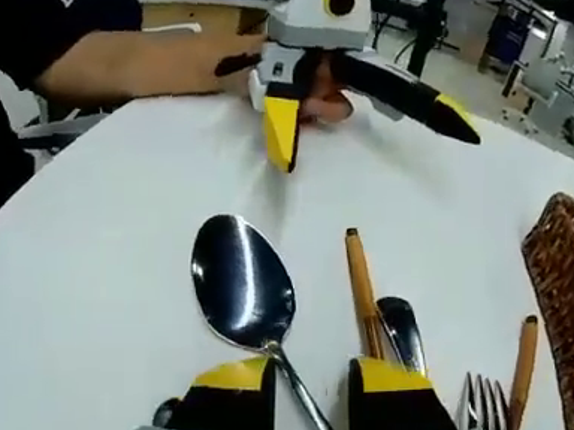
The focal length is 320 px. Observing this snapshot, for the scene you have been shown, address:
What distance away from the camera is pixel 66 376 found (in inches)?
4.11

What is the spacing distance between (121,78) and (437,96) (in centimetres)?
32.2

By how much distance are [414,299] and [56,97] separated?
44.4 centimetres

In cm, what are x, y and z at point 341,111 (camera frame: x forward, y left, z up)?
(28.0, -5.0, 9.7)

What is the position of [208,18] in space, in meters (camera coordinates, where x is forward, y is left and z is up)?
(1.620, 0.496, 1.195)

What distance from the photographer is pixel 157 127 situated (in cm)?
26.5

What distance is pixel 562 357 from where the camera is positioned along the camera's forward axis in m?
0.118

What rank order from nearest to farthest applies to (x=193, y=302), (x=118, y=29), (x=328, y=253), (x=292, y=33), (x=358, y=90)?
(x=193, y=302) < (x=328, y=253) < (x=292, y=33) < (x=358, y=90) < (x=118, y=29)

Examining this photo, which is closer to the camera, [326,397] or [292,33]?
[326,397]

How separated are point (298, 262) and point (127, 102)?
0.285 metres

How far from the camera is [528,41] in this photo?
358.9 centimetres

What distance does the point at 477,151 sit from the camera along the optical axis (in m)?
0.322

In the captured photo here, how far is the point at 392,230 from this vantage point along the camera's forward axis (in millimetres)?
201

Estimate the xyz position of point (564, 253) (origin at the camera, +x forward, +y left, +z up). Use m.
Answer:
(0.147, -0.180, -0.025)

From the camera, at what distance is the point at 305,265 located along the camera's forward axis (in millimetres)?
174

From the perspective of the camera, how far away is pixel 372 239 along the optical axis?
0.632 feet

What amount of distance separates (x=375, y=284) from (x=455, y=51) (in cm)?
593.2

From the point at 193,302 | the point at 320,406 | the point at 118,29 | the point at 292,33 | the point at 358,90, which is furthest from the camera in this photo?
the point at 118,29

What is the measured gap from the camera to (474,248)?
196 millimetres

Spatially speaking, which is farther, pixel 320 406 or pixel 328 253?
pixel 328 253

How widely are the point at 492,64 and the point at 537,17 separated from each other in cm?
140.2

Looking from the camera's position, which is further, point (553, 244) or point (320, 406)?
point (553, 244)

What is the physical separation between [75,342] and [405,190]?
0.244 meters
